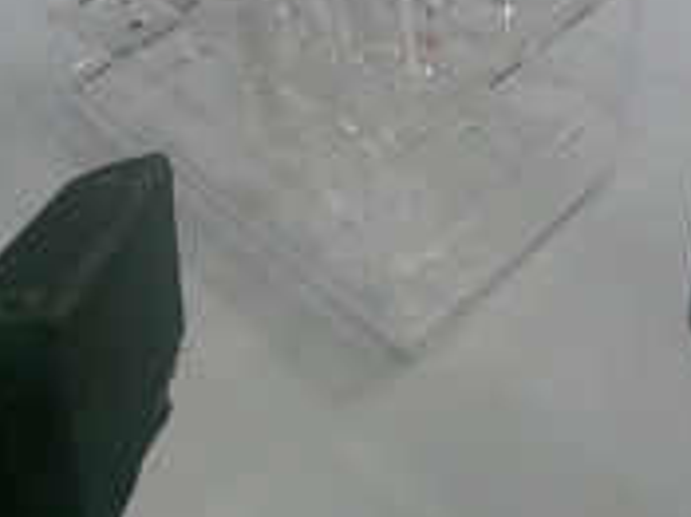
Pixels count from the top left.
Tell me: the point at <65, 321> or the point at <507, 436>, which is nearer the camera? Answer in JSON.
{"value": "point at <65, 321>"}
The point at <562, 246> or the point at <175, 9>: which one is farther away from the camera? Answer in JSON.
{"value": "point at <562, 246>"}
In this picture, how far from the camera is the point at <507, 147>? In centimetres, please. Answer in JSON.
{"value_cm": 20.7}
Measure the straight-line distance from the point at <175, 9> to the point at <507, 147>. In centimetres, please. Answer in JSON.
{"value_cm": 8.4}
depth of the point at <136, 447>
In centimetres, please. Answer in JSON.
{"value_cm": 8.5}
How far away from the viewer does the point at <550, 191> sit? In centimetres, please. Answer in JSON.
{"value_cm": 22.7}
